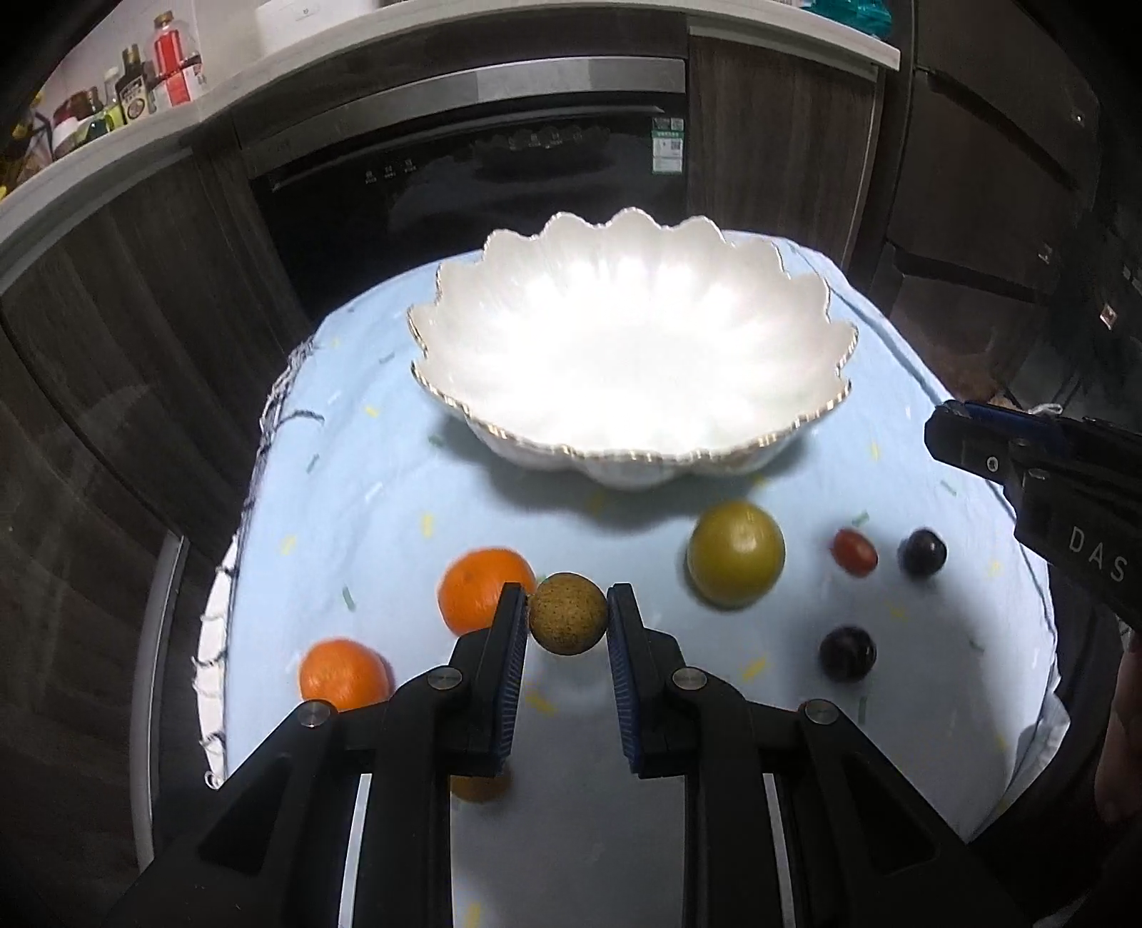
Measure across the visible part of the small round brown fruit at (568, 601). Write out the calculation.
Actual size ≈ 2.2 cm
Endpoints: (568, 572), (568, 655)
Apparent size = 655 - 572 = 83 px
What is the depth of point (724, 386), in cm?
27.7
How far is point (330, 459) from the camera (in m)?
0.270
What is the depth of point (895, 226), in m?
0.451
